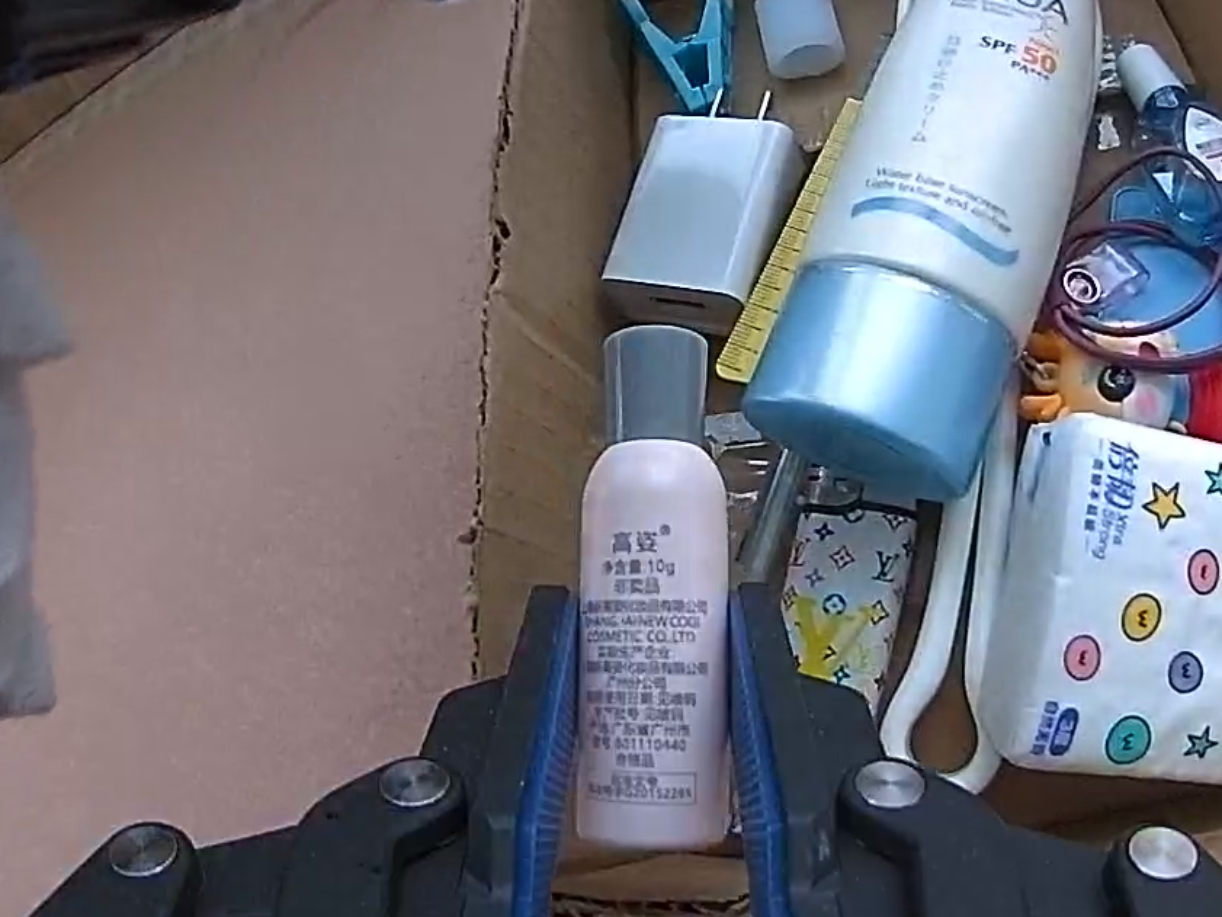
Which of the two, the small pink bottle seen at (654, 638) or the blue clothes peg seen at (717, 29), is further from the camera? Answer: Between the small pink bottle seen at (654, 638) and the blue clothes peg seen at (717, 29), the object deeper in the scene is the blue clothes peg.
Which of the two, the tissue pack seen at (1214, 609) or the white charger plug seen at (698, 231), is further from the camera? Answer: Between the tissue pack seen at (1214, 609) and the white charger plug seen at (698, 231), the object deeper in the scene is the white charger plug.
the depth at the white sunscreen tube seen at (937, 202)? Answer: The white sunscreen tube seen at (937, 202) lies at roughly 5.9 inches from the camera.
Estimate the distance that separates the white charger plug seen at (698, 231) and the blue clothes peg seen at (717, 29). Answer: The straight-line distance between the white charger plug seen at (698, 231) and the blue clothes peg seen at (717, 29) is 2.9 inches.
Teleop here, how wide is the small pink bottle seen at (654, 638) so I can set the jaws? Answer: To fit around the small pink bottle seen at (654, 638), the fingers should spread 0.8 inches.
